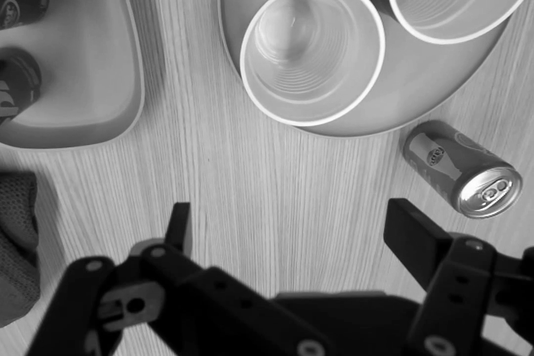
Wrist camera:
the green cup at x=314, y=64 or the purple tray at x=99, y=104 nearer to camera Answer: The green cup.
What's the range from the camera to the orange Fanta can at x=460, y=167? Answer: 31.5 centimetres.
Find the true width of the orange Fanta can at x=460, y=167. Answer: 5.9 centimetres.
